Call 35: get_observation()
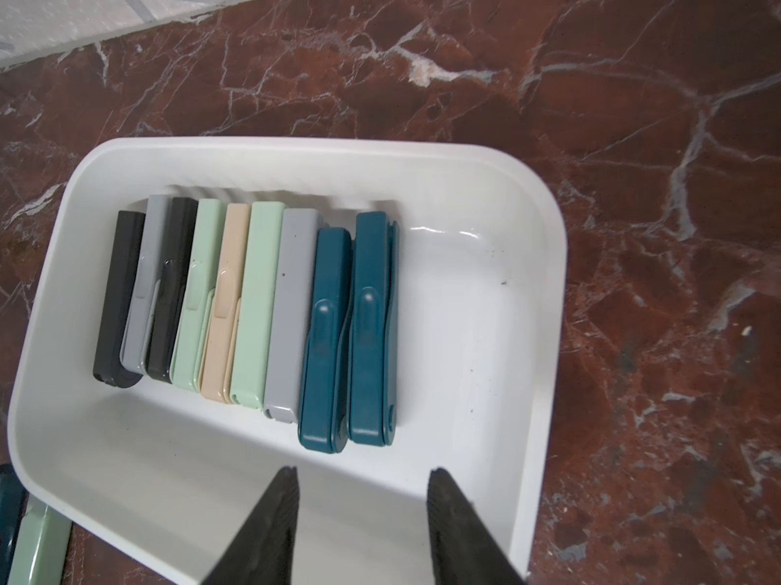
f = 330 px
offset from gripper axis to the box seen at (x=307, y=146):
3cm left / 7cm up
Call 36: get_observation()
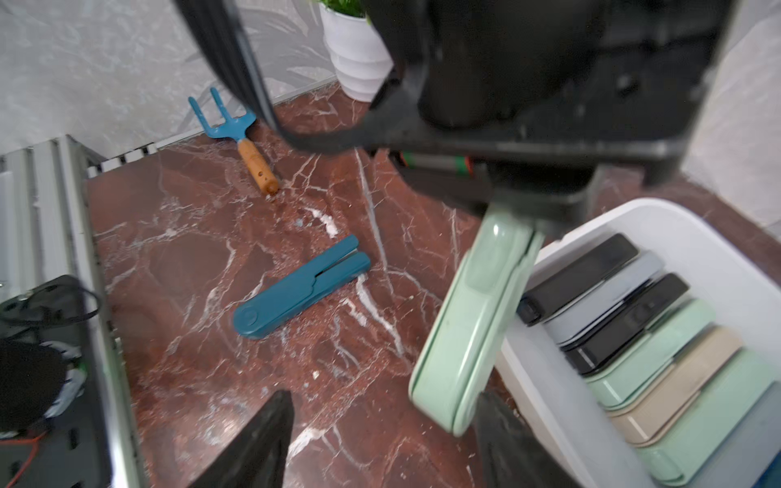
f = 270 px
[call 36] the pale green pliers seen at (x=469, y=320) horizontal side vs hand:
Right
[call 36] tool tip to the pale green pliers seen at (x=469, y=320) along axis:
3cm
